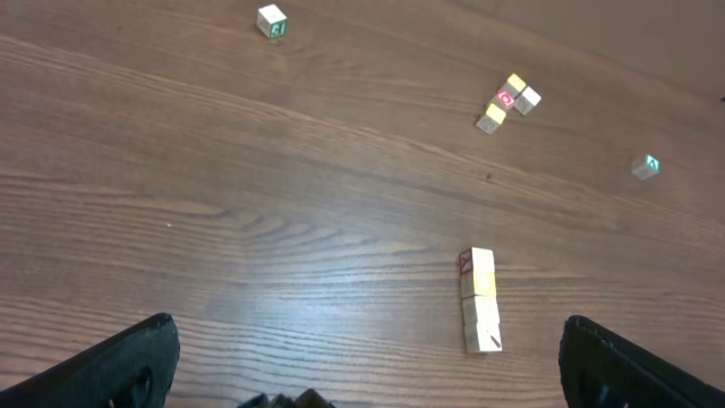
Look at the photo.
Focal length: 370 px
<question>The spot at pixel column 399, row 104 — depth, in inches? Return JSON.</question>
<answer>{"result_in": 22.3}</answer>
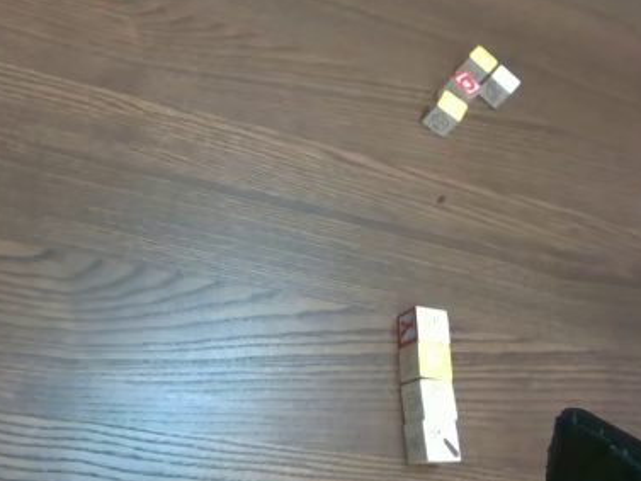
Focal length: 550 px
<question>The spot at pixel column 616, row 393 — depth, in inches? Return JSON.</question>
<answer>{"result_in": 22.5}</answer>
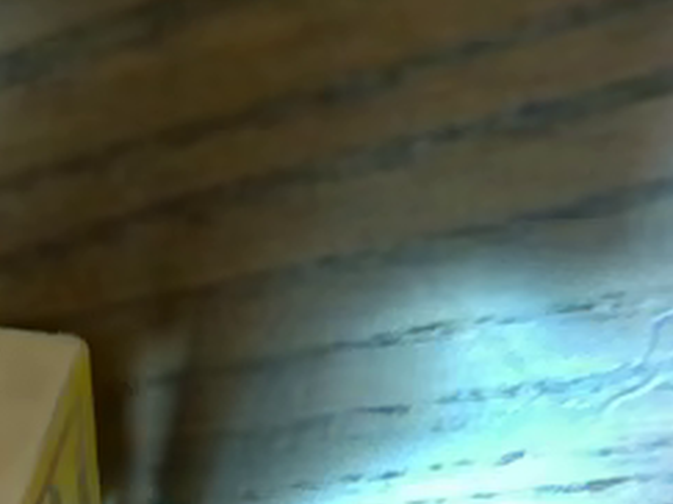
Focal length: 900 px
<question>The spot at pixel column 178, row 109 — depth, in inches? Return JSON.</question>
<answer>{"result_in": 2.8}</answer>
